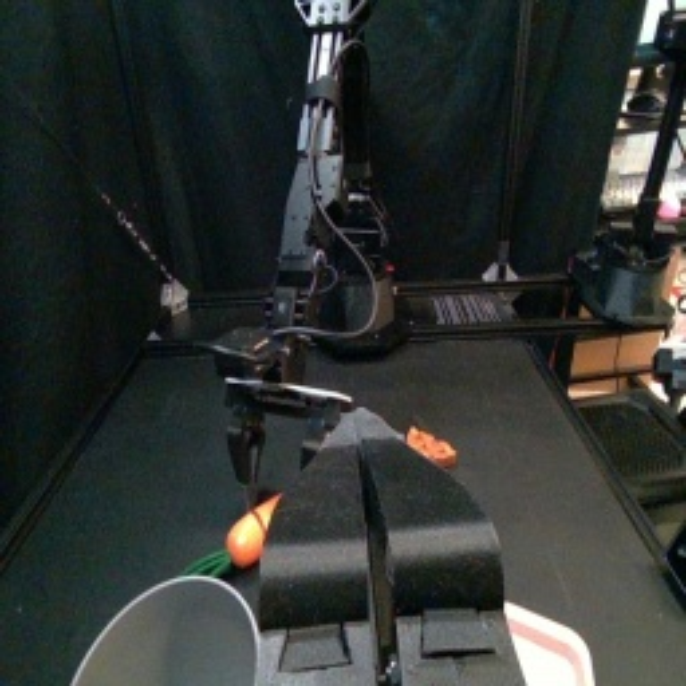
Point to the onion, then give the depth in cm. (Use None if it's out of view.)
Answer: None
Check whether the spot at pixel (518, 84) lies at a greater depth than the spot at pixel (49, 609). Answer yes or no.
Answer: Yes.
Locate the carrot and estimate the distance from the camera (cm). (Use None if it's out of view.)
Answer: (255, 531), 49.4 cm
